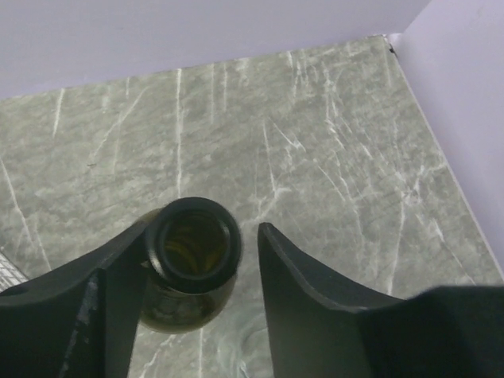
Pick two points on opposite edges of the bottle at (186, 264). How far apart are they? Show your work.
True size ≈ 2.9 cm
Endpoints: (147, 265), (238, 264)
Size in the image = √((238 − 147)² + (265 − 264)²) = 91 px
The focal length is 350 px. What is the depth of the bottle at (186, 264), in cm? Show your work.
Distance from the camera = focal length × true size ÷ size in the image = 350 × 2.9 ÷ 91 = 11.2 cm
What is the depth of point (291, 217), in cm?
42.2
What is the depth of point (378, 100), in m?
0.495
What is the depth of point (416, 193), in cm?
45.9
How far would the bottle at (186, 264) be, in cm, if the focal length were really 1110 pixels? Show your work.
Distance from the camera = focal length × true size ÷ size in the image = 1110 × 2.9 ÷ 91 = 35.4 cm
